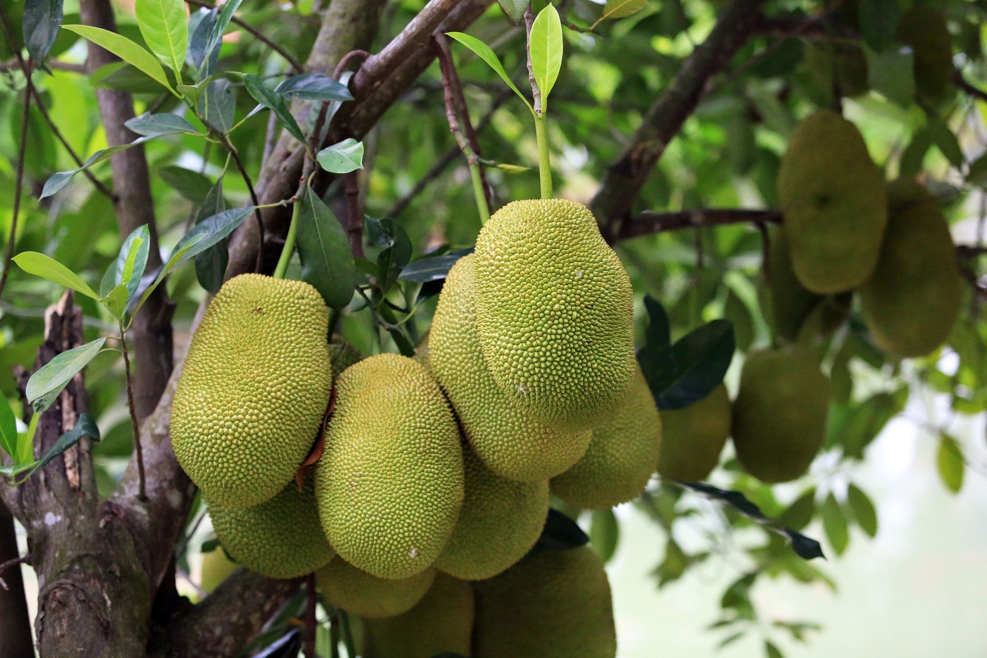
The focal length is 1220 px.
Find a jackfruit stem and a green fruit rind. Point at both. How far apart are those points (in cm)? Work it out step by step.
Jackfruit stem: at (289, 238), depth ≈ 163.8 cm
Green fruit rind: at (252, 389), depth ≈ 148.4 cm
Offset across the image ≈ 19.5 cm
Depth offset = 163.8 - 148.4 = 15.4 cm
Straight-line distance = √(offset across the image² + depth offset²) = √(19.5² + 15.4²) = 24.8 cm
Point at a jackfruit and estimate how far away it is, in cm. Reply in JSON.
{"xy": [555, 312], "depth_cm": 138.5}
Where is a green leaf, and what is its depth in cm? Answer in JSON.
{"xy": [325, 253], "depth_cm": 163.6}
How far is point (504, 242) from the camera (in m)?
1.431
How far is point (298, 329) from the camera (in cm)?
156.0
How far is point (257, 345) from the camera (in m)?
1.519
